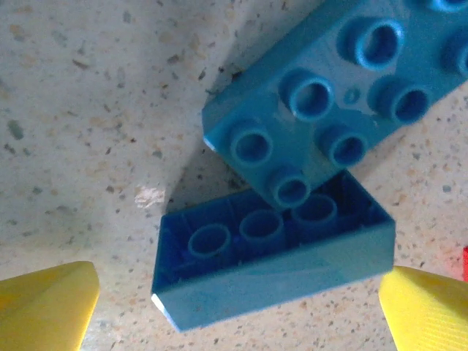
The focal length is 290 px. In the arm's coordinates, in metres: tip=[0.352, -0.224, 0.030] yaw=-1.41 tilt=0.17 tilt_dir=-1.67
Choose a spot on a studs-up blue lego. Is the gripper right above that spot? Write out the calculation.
Studs-up blue lego: pixel (329, 110)
Going straight down, the gripper lands at: (237, 279)
Gap right in the picture ≈ 0.018 m
Gap up in the picture ≈ 0.057 m
Picture right, in the arm's axes = (cos(yaw), sin(yaw)) = (cos(-1.41), sin(-1.41)) = (0.160, -0.987)
Picture up, in the arm's axes = (-sin(yaw), cos(yaw)) = (0.987, 0.160)
Move = gap right × picture right + gap up × picture up = 0.018 × (0.160, -0.987) + 0.057 × (0.987, 0.160) = (0.059, -0.009) m
Goal = tip + move = (0.352, -0.224) + (0.059, -0.009) = (0.411, -0.233) m
Distance to move = √(0.059² + (-0.009)²) = 0.060 m
Lined up (within 0.02 m)? 0.060 ≥ 0.02, so no
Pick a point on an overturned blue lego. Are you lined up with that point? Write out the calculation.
Overturned blue lego: pixel (270, 256)
Going straight down, the gripper lands at: (237, 279)
Gap right in the picture ≈ 0.006 m
Gap up in the picture ≈ 0.021 m
Picture right, in the arm's axes = (cos(yaw), sin(yaw)) = (cos(-1.41), sin(-1.41)) = (0.160, -0.987)
Picture up, in the arm's axes = (-sin(yaw), cos(yaw)) = (0.987, 0.160)
Move = gap right × picture right + gap up × picture up = 0.006 × (0.160, -0.987) + 0.021 × (0.987, 0.160) = (0.022, -0.003) m
Goal = tip + move = (0.352, -0.224) + (0.022, -0.003) = (0.374, -0.227) m
Distance to move = √(0.022² + (-0.003)²) = 0.022 m
Lined up (within 0.02 m)? 0.022 ≥ 0.02, so no
